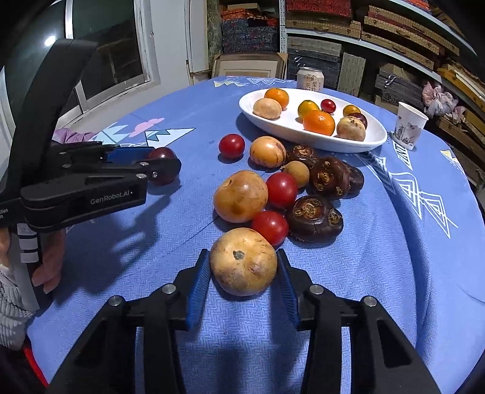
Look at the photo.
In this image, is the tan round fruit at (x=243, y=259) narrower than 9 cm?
Yes
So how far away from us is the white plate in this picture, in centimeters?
19.8
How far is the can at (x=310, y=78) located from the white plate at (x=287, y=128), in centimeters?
25.7
